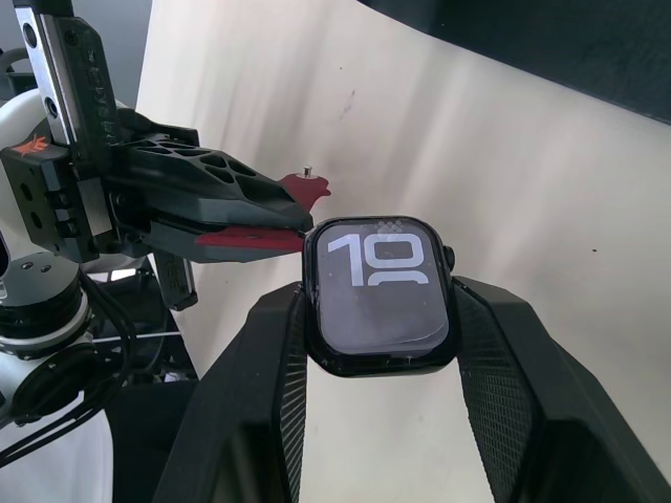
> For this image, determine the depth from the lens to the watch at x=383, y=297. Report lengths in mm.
roughly 92 millimetres
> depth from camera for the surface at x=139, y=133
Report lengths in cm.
roughly 15.5 centimetres
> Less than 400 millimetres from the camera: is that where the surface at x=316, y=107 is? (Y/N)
Y
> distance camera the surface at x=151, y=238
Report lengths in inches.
roughly 5.7 inches
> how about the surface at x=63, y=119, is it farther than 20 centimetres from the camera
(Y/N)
N
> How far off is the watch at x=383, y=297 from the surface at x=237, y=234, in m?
roughly 0.056 metres
